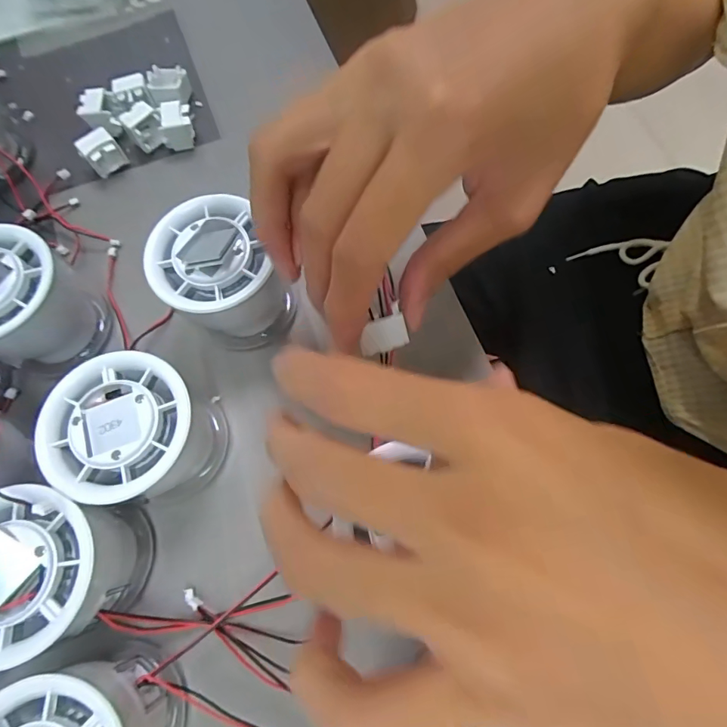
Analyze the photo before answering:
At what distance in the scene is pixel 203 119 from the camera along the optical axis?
0.289 m

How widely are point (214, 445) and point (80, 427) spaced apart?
6.2cm

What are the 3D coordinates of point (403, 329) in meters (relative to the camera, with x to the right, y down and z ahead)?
(0.016, -0.013, 0.172)

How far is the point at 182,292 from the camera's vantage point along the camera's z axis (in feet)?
0.619

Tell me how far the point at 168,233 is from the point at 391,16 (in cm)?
119.1

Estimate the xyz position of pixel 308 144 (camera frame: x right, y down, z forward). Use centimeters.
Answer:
(-1.8, -7.2, 14.4)

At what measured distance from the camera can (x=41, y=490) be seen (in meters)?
0.161

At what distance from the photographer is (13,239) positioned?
0.200 meters

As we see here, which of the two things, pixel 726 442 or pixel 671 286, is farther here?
pixel 671 286

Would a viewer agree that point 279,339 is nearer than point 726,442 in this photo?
Yes

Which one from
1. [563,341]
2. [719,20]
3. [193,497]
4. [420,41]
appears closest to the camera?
[420,41]

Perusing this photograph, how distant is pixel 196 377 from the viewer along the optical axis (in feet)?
0.753

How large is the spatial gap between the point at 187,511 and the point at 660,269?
372mm

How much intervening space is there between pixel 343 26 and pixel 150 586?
120.5 centimetres

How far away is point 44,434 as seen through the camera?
6.60 inches

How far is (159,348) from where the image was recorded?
0.774 ft

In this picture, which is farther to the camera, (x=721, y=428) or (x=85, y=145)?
(x=721, y=428)

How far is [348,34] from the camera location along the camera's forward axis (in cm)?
104.1

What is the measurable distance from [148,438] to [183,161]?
0.191 m

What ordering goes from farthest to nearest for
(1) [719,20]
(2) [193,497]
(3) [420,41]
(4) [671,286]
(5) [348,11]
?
(5) [348,11] > (4) [671,286] > (1) [719,20] > (2) [193,497] > (3) [420,41]

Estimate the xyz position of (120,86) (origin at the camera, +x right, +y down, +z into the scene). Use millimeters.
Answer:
(-149, -169, 269)

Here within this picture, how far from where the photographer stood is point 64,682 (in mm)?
142

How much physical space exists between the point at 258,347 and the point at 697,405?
30.7 cm
